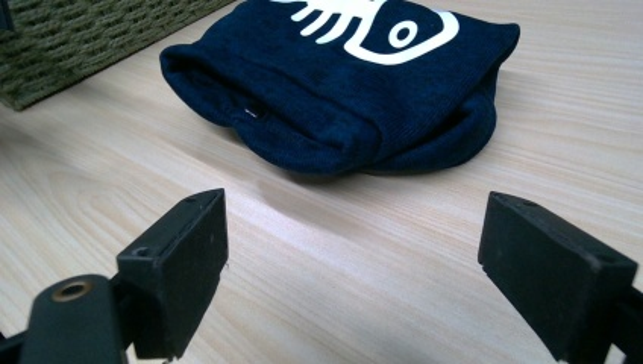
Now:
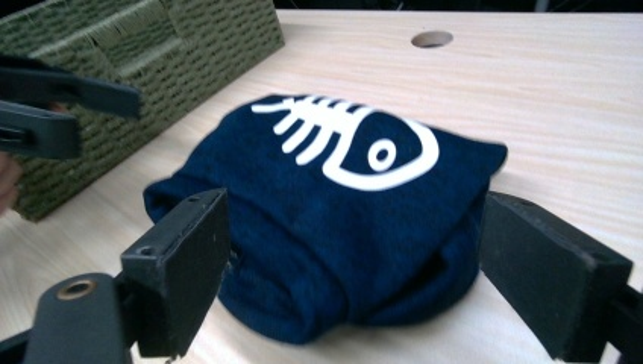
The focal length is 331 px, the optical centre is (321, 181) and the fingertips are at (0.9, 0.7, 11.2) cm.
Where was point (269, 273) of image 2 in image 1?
[296, 123]
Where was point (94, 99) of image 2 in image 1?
out of view
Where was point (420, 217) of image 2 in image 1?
[443, 77]
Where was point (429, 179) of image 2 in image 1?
[451, 48]
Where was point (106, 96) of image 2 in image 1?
out of view
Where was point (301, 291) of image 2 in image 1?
[333, 128]
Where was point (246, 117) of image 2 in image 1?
[263, 3]
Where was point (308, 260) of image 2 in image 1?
[337, 109]
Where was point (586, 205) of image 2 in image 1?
[581, 93]
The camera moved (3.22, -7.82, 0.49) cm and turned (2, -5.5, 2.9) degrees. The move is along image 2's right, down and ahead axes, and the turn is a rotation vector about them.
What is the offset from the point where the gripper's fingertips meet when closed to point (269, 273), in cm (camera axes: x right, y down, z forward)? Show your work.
In image 1: (296, 123)
Lens distortion: small
Without the rotation = (296, 123) rotated by (-2, 5.5, -2.9) degrees = (325, 136)
Parallax in y = 136 - 273 = -137 px
Pixels from centre = 136 - 181 = -45 px
Depth = (focal length * move down - pixels from centre * move ahead) / parallax = (331 * (-7.82) - (-45) * 0.49) / (-137) = (-2588.42 - (-22.05)) / (-137) = -2566.37 / (-137) = 18.7 cm
Right of the camera = (x - centre x) * depth / focal length = (269 - 321) * 18.7 / 331 = -2.9 cm
Down from the camera = (y - centre y) * depth / focal length = (273 - 181) * 18.7 / 331 = 5.2 cm
Offset = (right, down, depth) - fingertips = (-2.9, 5.2, 18.7) - (0.9, 0.7, 11.2) = (-3.8, 4.5, 7.5) cm
Is that point where the fingertips would close? no
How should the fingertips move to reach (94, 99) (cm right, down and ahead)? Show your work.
In image 1: out of view, so can't triangulate
Estimated depth ~ 24.2 cm
Right of the camera = (x - centre x) * depth / focal length = (94 - 321) * 24.2 / 331 = -16.6 cm
Down from the camera = (y - centre y) * depth / focal length = (99 - 181) * 24.2 / 331 = -6.0 cm
Offset = (right, down, depth) - fingertips = (-16.6, -6.0, 24.2) - (0.9, 0.7, 11.2) = (-17.5, -6.7, 13.0) cm
Is that point where the fingertips would close? no
